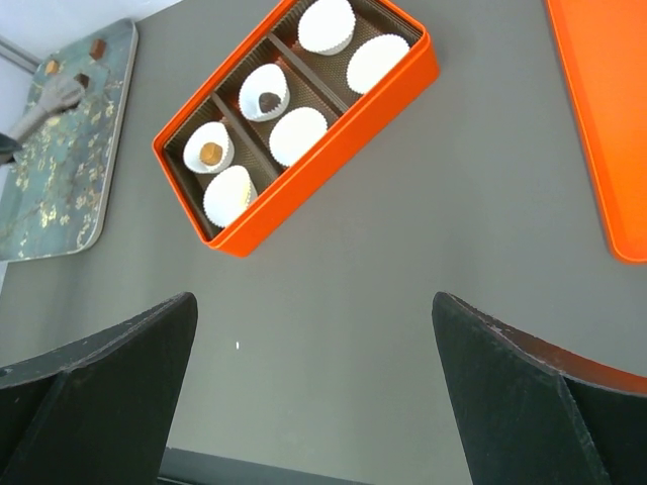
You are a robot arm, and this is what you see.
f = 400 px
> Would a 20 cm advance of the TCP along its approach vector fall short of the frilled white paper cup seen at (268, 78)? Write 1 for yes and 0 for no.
1
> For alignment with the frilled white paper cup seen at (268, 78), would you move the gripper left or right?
left
